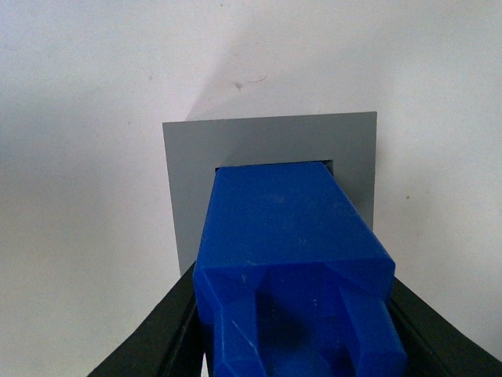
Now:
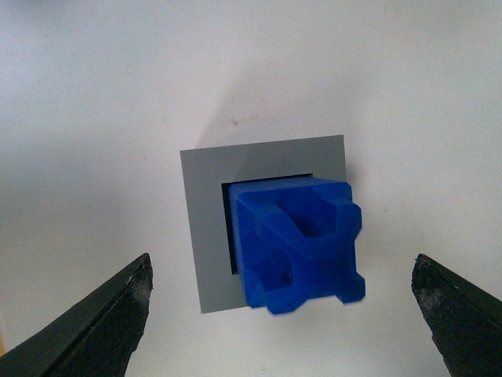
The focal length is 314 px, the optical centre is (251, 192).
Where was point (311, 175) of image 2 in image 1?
[329, 163]
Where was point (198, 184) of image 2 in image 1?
[185, 168]
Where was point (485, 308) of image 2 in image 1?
on the gripper
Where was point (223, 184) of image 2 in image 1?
[216, 170]
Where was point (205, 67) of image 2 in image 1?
[204, 11]
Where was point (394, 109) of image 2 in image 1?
[432, 77]
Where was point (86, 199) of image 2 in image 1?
[60, 170]
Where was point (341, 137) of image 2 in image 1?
[374, 114]
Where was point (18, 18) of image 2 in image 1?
out of view
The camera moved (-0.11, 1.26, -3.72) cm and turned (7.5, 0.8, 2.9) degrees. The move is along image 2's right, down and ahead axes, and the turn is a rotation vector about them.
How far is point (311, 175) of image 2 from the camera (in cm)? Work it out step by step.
Same point in image 1: (329, 163)
Lens distortion: small
Without the rotation = (329, 163) rotated by (-7.5, -0.8, -2.9) degrees = (324, 200)
Disparity in y = 200 - 175 = 25 px
Pixels from centre = 200 - 192 = 8 px
Depth = (focal length * move down - pixels from centre * move ahead) / disparity = (314 * 1.26 - 8 * (-3.72)) / 25 = (395.64 - (-29.76)) / 25 = 425.4 / 25 = 17.0 cm
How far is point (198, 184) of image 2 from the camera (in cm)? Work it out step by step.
Same point in image 1: (185, 168)
Lens distortion: small
Without the rotation = (185, 168) rotated by (-7.5, -0.8, -2.9) degrees = (180, 213)
Disparity in y = 213 - 184 = 29 px
Pixels from centre = 213 - 192 = 21 px
Depth = (focal length * move down - pixels from centre * move ahead) / disparity = (314 * 1.26 - 21 * (-3.72)) / 29 = (395.64 - (-78.12)) / 29 = 473.76 / 29 = 16.3 cm
